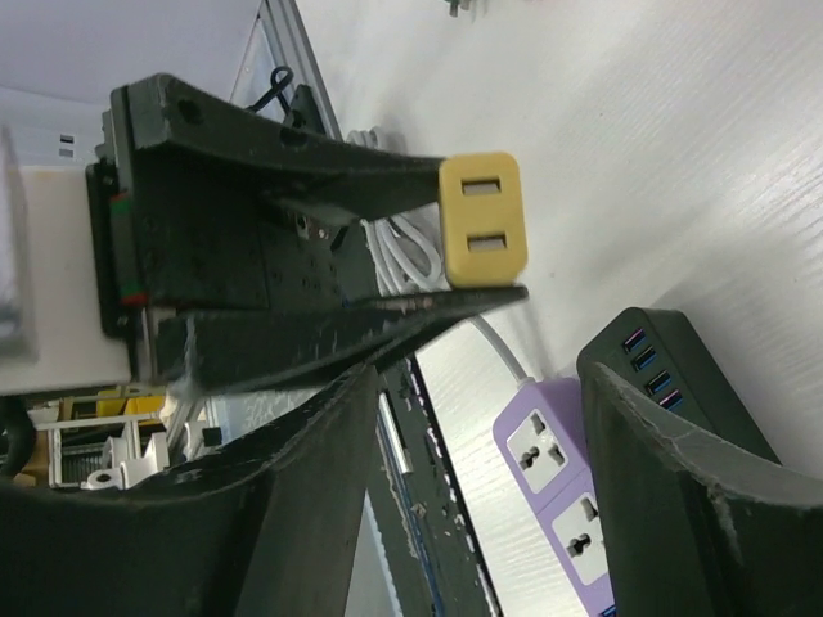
1. A stop to keep the black plastic power strip near <647, 346> from being dragged toward the gripper should go on which side of the black plastic power strip near <647, 346>, right or left, in the camera's view?
Left.
2. Does a leftward nudge carry the small purple power strip near <536, 424> away from the centre or toward the centre of the image?
Toward the centre.
3. To retreat from the small purple power strip near <536, 424>, should a gripper at the image's centre head right or left in the picture?
Left.
